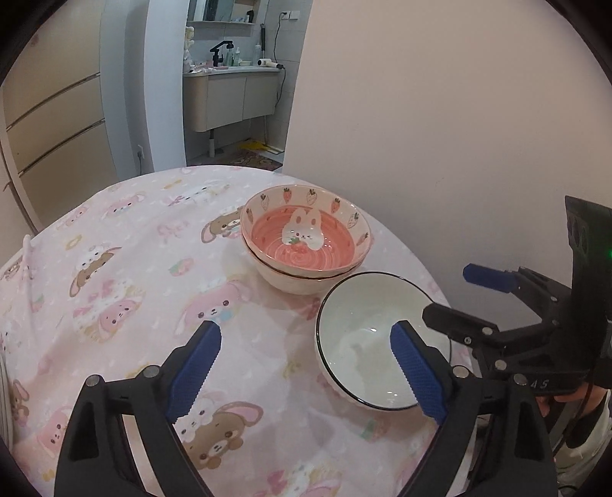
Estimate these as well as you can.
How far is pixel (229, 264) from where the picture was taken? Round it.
About 25 centimetres.
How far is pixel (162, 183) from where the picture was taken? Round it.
About 34 centimetres.
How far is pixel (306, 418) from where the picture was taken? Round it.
About 16 centimetres.
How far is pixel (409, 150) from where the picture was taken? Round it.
About 38 centimetres.
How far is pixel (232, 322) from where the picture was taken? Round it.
About 21 centimetres.
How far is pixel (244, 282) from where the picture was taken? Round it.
About 24 centimetres.
